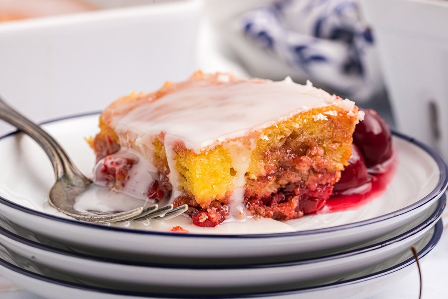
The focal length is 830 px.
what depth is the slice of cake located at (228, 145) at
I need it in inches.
10.7 in
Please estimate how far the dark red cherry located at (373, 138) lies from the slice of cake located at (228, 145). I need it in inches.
3.1 in
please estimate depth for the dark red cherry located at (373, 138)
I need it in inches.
12.9 in
